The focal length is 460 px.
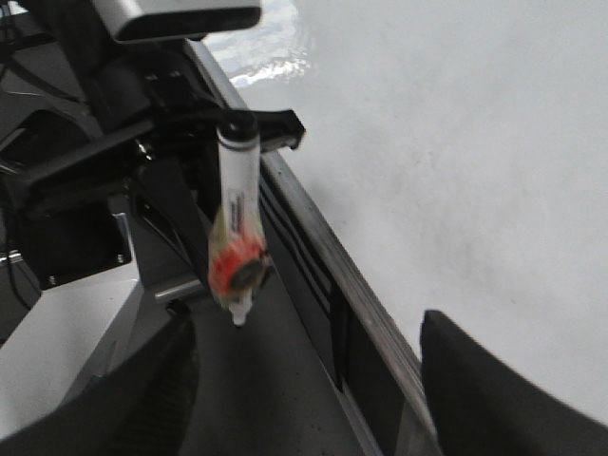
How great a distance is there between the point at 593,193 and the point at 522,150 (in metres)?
0.05

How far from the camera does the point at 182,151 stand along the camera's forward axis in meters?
0.23

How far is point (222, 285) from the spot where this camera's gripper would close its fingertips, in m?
0.08

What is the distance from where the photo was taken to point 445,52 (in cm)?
34.4

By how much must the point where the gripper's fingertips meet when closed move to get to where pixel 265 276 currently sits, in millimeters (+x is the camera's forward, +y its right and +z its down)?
(92, -20, -5)

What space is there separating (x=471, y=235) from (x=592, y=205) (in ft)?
0.21

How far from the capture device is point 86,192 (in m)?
0.23

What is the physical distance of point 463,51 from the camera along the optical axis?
33.2cm

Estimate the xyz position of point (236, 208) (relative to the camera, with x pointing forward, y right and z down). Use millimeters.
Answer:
(179, -28, -4)

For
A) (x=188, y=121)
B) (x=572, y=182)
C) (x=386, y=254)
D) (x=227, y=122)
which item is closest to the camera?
(x=227, y=122)

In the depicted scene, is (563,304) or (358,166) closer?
(563,304)

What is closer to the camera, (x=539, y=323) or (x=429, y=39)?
(x=539, y=323)

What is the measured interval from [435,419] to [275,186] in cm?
36.1

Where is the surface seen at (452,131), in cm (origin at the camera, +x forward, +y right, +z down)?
(31.8, 9.9, -5.9)

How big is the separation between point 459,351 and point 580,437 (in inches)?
1.09

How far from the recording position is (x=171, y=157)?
0.22 m

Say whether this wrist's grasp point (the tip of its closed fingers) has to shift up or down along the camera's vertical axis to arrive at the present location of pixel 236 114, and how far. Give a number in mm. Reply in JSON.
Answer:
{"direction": "up", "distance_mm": 68}

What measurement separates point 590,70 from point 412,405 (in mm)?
215

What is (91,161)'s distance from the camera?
0.22 m

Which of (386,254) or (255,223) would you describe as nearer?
(255,223)

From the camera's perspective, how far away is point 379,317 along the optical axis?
0.31 m

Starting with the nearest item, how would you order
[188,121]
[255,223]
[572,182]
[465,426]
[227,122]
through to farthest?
[465,426] < [227,122] < [255,223] < [188,121] < [572,182]

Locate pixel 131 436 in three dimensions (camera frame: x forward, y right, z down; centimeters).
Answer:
(7.2, -2.7, 3.3)

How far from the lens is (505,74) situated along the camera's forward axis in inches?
11.84

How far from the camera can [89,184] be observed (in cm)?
22.4

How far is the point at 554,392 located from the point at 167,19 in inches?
9.67

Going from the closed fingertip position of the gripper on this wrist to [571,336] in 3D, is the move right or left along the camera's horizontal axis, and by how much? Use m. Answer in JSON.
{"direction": "right", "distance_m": 0.129}
